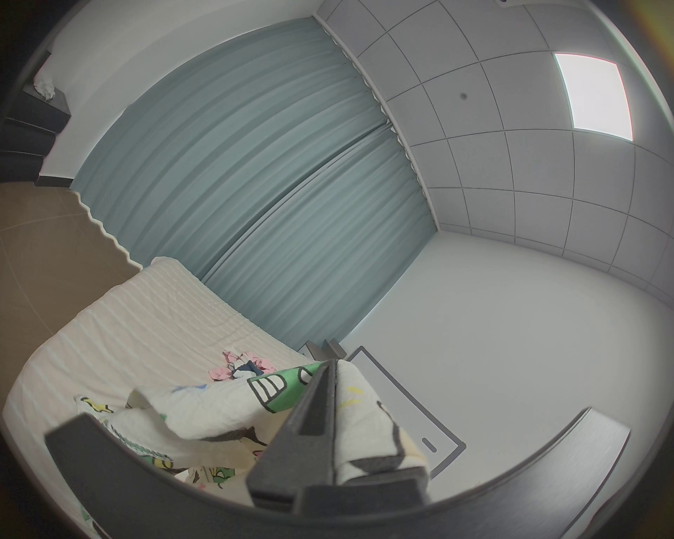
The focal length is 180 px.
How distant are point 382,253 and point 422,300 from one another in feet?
2.429

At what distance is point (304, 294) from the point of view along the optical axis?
1863mm

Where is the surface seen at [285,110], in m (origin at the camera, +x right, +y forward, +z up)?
(-0.443, 1.240, 1.390)

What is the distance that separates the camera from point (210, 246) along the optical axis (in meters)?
1.321

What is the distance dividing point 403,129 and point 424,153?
373 millimetres

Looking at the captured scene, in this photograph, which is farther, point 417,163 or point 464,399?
point 417,163

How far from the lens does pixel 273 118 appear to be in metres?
1.228

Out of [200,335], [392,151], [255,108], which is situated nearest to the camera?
[200,335]

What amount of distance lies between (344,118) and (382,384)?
263.8cm

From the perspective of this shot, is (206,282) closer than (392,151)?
Yes

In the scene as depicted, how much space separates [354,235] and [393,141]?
1.231 metres

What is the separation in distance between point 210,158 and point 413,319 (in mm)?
2478

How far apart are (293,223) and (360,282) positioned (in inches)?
41.29

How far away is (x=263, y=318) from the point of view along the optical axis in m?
1.719

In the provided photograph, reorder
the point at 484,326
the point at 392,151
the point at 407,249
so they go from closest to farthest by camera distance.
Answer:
the point at 484,326 < the point at 392,151 < the point at 407,249

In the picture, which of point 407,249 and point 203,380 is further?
point 407,249

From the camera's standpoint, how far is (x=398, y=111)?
1550 millimetres

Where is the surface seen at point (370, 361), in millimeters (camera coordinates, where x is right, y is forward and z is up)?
(372, 1819, -998)

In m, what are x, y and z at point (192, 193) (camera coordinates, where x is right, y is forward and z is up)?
(-1.142, 1.144, 0.600)

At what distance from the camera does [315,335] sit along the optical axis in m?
2.095

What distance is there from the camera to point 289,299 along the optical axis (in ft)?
5.908

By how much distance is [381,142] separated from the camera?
174.8cm

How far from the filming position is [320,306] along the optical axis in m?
1.992
